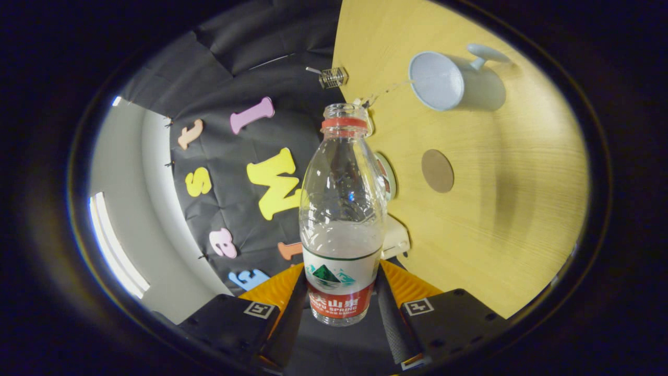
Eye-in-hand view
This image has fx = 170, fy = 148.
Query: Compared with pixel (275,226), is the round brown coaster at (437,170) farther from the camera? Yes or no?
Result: no
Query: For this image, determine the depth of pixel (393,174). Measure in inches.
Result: roughly 21.9 inches
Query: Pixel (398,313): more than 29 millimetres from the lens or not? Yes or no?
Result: yes
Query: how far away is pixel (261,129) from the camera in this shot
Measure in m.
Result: roughly 0.810 metres
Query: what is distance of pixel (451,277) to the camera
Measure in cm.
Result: roughly 35.4 centimetres
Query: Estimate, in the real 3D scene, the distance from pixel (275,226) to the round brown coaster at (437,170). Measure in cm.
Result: roughly 84.1 centimetres
